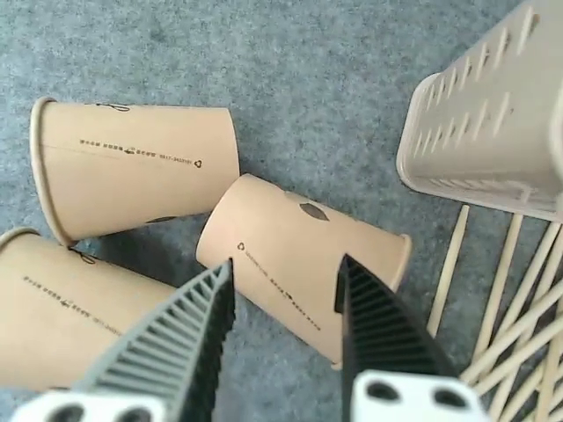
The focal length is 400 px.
> Where along the depth axis is point <440, 303>, counting from the camera, in cm? Digits only.
23.1
> Where along the depth axis is point <397, 75>, counting from the camera, in cm? Digits only.
26.0
> Where along the depth axis is point <435, 390>, counting from the camera, in cm? Digits only.
7.3
> Where along the depth axis is point <400, 288>, counting from the camera, in cm? Digits only.
23.5
> Where along the depth axis is point <204, 28>, counting from the camera, in cm? Digits only.
25.7
